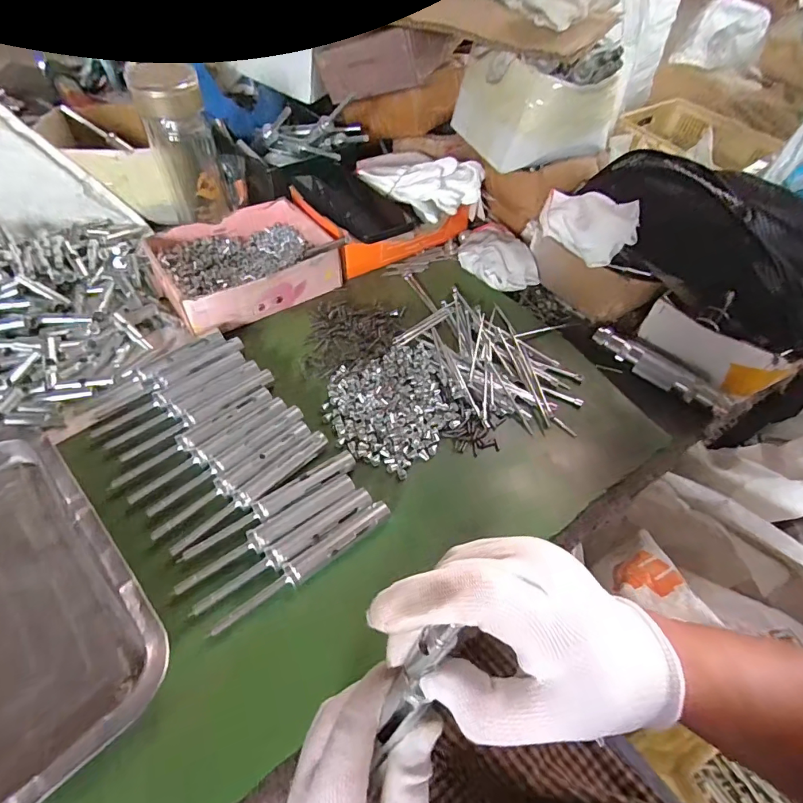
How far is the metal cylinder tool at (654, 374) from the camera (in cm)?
45.8
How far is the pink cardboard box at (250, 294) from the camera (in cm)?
50.4
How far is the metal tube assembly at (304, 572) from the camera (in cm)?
32.8
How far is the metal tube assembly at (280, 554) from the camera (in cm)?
33.3
